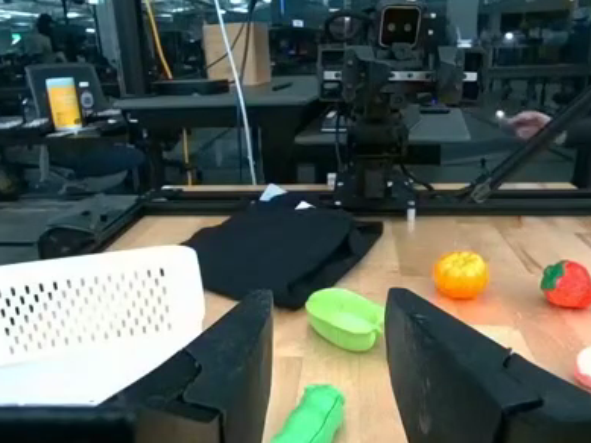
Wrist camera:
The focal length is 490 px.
**What is the distance that the fingertips are from the cucumber?
Options: 0.210 metres | 0.099 metres | 0.446 metres**
0.210 metres

